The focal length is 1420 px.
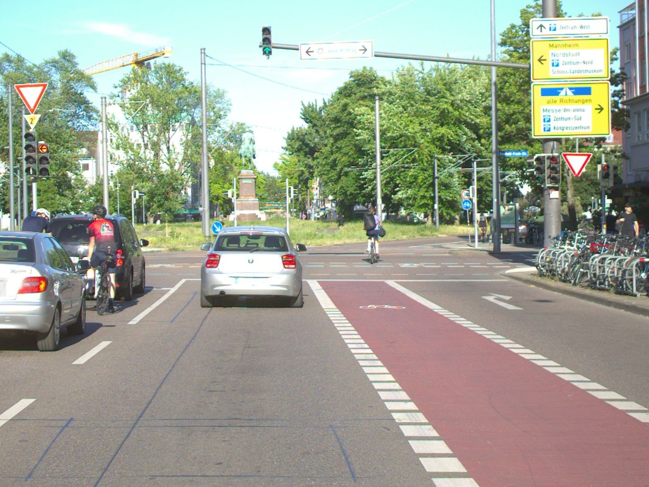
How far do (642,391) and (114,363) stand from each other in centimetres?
561

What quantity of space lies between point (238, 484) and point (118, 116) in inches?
2380

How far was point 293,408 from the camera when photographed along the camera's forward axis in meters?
11.8

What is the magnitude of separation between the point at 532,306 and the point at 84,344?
35.0 ft

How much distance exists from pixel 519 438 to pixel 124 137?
59.1 metres

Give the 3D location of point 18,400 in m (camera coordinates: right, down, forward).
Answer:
(-2.61, 1.33, 12.06)

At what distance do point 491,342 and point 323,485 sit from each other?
9719 mm

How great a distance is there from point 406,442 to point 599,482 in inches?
67.6

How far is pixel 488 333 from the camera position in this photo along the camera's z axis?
64.1ft

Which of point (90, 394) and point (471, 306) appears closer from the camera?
point (90, 394)

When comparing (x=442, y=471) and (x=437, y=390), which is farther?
(x=437, y=390)

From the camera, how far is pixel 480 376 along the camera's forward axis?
46.5ft

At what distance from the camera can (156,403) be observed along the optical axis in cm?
1195

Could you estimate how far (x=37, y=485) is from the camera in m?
8.28

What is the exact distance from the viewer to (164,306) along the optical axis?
24908mm

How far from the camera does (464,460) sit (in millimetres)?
9222

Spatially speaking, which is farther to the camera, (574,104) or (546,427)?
(574,104)

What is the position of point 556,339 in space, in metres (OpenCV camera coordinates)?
(3.06, 1.26, 18.85)

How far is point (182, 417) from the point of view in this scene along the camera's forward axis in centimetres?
1102

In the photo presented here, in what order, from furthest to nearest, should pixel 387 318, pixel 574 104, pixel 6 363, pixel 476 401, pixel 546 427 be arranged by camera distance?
pixel 574 104 > pixel 387 318 > pixel 6 363 > pixel 476 401 > pixel 546 427

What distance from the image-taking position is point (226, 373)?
47.3ft

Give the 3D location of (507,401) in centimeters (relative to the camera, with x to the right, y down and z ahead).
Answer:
(157, 134, 1217)

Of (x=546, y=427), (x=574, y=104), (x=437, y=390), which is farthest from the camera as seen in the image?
(x=574, y=104)
